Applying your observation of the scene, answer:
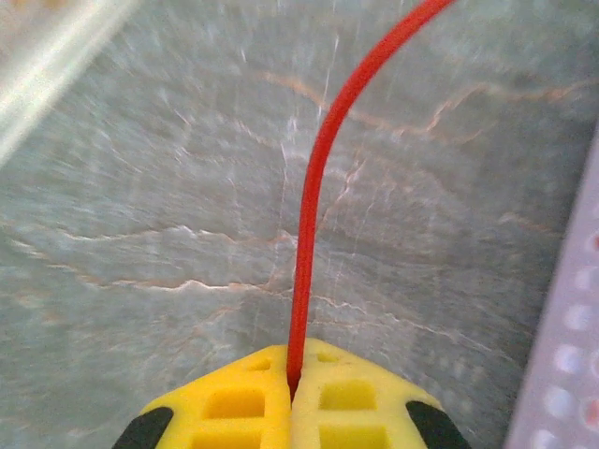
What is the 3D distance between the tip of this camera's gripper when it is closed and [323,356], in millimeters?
14

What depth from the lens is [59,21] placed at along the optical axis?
6.62 inches

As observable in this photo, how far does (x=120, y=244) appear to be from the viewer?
5.73 inches

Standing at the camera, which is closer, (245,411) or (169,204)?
(245,411)

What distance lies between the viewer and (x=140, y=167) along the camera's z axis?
0.501ft

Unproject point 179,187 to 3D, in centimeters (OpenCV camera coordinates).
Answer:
(-4.8, -1.6, 15.2)

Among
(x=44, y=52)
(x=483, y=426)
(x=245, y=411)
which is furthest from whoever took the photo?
(x=44, y=52)

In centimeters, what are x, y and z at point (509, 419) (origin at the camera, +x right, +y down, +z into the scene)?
(8.1, 7.4, 13.8)

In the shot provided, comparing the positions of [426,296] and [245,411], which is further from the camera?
[426,296]

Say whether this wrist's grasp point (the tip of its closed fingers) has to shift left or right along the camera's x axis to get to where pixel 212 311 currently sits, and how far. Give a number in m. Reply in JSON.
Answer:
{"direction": "left", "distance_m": 0.033}

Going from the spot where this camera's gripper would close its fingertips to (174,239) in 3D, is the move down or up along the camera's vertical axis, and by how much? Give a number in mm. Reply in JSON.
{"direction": "up", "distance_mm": 29}

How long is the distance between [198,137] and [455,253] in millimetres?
118

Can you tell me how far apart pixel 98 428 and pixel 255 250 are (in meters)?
0.086

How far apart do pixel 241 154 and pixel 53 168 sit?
7.8 cm

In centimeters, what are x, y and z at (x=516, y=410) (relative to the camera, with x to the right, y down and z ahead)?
(8.0, 6.7, 13.2)

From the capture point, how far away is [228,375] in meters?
0.074

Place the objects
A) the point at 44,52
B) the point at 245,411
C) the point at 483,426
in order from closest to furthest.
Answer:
the point at 245,411, the point at 483,426, the point at 44,52

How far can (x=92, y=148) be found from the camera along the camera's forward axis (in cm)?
15.3

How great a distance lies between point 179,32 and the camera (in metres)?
0.167

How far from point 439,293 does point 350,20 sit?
0.429ft

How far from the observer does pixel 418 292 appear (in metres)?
0.147

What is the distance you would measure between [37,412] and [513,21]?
0.263 m

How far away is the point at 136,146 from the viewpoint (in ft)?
0.507

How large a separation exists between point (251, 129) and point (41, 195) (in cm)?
9.0

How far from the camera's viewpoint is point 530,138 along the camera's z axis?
0.164 meters

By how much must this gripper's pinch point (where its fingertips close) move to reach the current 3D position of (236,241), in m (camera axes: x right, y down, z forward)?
(-0.025, -0.028, 0.054)
